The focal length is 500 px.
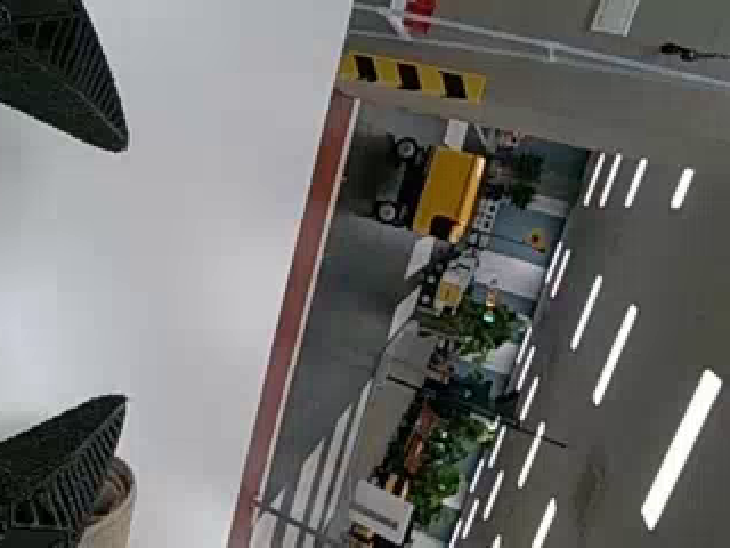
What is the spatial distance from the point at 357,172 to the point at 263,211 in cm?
303.4

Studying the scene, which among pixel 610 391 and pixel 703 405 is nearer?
pixel 703 405

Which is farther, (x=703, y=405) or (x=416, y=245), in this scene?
(x=416, y=245)

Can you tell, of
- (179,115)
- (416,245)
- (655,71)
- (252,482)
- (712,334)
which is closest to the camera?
(179,115)

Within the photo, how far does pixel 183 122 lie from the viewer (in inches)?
13.62

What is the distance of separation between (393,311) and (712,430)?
3.749 metres

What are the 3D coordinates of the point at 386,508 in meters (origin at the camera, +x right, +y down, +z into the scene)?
(0.310, 3.538, 7.510)

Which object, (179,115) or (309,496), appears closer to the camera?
(179,115)

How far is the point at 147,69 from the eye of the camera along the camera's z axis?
29.8cm

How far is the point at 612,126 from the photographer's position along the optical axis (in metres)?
1.936

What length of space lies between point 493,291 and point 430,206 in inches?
341.15

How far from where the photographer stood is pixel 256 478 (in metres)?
3.363

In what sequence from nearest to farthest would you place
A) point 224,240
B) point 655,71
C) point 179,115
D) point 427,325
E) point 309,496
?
point 179,115 < point 224,240 < point 655,71 < point 309,496 < point 427,325

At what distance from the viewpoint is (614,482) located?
4.867 meters

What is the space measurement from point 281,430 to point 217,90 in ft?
11.392

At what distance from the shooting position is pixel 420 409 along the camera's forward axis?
11044 millimetres

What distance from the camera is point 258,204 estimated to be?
493mm

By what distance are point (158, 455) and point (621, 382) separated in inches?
241.52

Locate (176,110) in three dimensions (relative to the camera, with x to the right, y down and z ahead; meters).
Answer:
(-0.133, -0.115, 0.336)

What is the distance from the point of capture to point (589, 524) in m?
5.130

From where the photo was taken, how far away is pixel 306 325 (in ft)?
11.202

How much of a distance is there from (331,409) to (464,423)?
22.646ft

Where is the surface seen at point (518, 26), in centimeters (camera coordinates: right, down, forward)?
(57.8, -93.9, 191.5)
